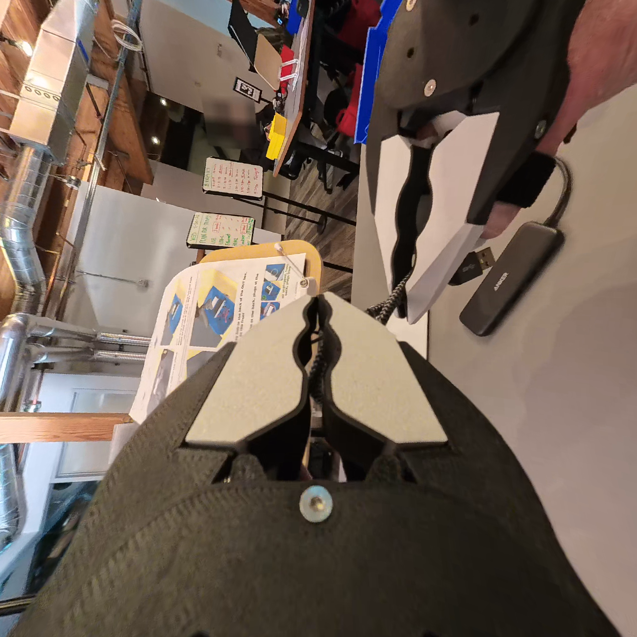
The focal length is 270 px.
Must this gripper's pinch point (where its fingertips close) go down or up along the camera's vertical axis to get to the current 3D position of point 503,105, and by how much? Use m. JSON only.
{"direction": "up", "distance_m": 0.070}

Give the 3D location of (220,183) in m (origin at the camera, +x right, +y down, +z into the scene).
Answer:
(-0.548, -0.754, 1.494)

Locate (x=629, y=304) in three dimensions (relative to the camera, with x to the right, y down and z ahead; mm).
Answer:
(230, -10, 198)

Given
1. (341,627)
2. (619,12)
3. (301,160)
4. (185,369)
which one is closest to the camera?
(341,627)

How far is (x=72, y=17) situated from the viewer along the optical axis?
102.18 inches

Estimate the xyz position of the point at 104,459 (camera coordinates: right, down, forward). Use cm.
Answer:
(-252.2, 166.5, 315.3)

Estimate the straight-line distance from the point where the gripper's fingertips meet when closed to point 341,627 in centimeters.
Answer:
11.8

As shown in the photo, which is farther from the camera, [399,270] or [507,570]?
[399,270]

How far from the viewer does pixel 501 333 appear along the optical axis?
0.281 metres

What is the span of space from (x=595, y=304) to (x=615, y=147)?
0.130m

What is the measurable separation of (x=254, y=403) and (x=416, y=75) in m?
0.158

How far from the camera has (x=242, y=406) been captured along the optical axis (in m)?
0.071

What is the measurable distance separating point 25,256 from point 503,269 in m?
3.639

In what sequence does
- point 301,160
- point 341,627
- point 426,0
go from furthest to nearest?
point 301,160 > point 426,0 > point 341,627

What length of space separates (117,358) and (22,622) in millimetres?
4520

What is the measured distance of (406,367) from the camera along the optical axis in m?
0.084

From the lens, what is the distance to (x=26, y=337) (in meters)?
2.237

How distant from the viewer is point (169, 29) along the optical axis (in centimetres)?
485.1

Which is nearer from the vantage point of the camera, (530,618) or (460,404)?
(530,618)

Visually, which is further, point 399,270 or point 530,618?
point 399,270

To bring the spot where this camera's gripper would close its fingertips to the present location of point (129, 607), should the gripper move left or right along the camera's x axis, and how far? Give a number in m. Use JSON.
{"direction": "left", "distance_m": 0.027}

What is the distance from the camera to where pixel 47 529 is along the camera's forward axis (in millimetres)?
3053

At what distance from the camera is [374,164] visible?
0.517ft

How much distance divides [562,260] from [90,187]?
5.268 meters

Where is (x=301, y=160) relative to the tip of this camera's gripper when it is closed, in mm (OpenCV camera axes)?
(-183, -1645, 2656)

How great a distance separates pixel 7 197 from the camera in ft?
7.518
